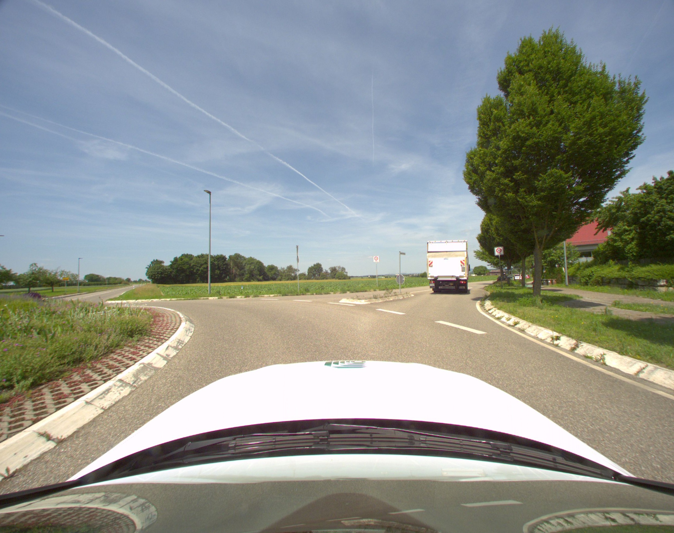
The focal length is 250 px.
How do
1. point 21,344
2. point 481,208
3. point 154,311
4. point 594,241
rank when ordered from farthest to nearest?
point 594,241, point 481,208, point 154,311, point 21,344

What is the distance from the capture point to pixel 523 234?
357 inches

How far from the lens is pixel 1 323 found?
3.67 meters

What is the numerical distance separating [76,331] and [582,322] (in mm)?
10289

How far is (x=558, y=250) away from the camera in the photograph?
34721 mm

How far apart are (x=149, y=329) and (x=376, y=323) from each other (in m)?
5.41

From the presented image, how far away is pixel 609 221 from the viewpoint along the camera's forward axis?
2068cm

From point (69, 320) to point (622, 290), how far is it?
2313 cm

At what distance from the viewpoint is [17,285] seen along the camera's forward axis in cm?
5269

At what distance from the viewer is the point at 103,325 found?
15.9 feet

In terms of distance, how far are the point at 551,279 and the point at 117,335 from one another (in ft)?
148

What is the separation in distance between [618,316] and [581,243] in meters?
46.3

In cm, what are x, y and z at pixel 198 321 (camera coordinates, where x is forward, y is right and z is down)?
(777, -441, 172)

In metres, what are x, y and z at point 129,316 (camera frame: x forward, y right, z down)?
(5.62, -4.73, 1.13)

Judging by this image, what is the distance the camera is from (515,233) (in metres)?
9.26

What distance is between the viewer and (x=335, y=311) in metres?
9.65

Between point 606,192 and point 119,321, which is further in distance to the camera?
point 606,192

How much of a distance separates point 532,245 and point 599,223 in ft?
60.1

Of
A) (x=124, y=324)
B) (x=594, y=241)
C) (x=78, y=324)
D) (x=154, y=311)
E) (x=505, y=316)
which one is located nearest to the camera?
(x=78, y=324)

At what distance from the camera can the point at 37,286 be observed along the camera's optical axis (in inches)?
2177

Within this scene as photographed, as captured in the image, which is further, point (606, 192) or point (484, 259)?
point (484, 259)

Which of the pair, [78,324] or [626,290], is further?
[626,290]

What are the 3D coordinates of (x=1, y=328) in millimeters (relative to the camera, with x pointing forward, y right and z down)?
(3554, -4790, 886)
